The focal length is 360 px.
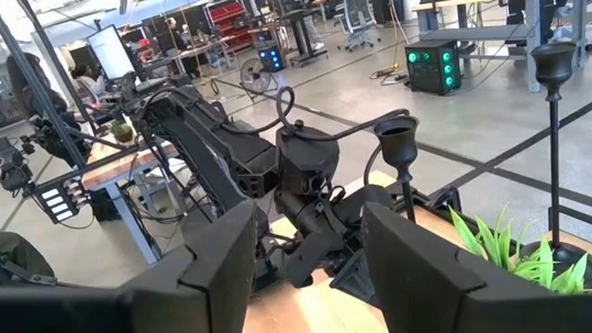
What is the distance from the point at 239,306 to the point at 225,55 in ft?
17.770

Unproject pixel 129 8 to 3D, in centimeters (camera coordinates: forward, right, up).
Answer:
(439.0, -213.6, 202.4)

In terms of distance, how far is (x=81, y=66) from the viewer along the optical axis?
3723 millimetres

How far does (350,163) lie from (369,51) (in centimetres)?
324.6

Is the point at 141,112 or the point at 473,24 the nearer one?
the point at 141,112

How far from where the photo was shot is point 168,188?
2.706 meters

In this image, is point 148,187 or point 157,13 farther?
point 157,13

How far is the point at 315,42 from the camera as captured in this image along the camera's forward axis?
5.764m

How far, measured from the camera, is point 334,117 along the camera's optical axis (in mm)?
3832

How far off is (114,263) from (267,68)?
392.6cm

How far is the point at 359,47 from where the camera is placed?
5.811 m

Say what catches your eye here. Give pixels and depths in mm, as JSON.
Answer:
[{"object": "lit monitor", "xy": [108, 48], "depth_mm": 2894}]

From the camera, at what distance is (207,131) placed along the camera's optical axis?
0.521m

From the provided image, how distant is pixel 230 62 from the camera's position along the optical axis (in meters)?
5.249

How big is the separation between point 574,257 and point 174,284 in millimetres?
464

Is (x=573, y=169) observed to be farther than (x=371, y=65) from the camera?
No

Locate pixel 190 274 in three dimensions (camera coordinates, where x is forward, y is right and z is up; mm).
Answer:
(63, -19, -19)

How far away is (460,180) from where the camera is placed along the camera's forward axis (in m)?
2.273
